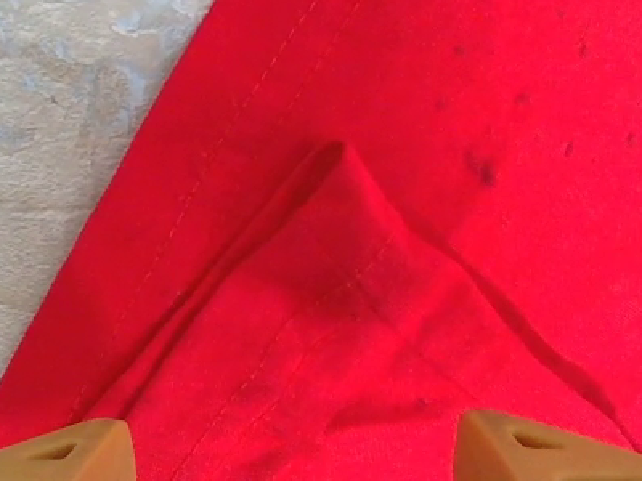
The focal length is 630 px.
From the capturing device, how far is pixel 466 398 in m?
0.133

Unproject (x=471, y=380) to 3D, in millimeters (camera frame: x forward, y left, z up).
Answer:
(133, -31, -29)

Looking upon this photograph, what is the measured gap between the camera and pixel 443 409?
0.432ft

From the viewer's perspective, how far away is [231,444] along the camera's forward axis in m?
0.117

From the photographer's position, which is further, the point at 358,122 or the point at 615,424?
the point at 615,424

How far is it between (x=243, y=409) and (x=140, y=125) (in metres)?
0.054

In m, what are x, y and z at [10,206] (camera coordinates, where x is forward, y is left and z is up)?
(0.096, 0.049, 0.005)

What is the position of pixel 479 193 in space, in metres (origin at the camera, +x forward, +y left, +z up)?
(0.124, -0.031, 0.009)

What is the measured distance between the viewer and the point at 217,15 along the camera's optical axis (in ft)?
0.327

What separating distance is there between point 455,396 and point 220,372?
0.164 feet

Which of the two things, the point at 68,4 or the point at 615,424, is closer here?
the point at 68,4

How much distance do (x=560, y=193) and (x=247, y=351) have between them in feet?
0.233

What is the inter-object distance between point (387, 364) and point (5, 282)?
0.071m

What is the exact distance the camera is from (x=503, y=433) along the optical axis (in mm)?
84

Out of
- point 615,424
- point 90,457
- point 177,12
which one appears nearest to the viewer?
point 90,457

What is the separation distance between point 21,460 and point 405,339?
72 millimetres

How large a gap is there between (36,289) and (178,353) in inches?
1.04

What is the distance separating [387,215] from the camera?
0.118 meters

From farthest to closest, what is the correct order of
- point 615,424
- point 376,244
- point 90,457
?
1. point 615,424
2. point 376,244
3. point 90,457

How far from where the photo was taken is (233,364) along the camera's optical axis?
11.3 centimetres

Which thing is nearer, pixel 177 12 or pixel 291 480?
pixel 177 12

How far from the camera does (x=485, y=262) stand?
128 millimetres

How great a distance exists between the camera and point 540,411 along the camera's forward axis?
0.465 ft
